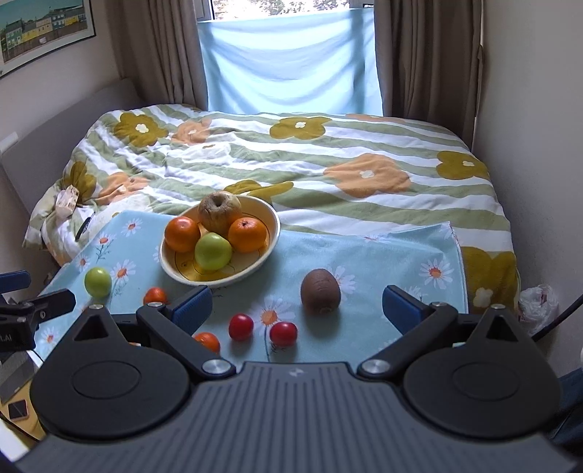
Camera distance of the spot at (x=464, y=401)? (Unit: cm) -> 3.9
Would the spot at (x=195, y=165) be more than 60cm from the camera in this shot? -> yes
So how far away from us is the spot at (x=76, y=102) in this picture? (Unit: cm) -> 110.5
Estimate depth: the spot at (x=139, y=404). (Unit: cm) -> 3.9
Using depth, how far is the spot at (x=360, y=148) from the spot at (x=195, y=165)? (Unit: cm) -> 66.6
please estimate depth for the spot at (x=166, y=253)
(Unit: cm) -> 39.9
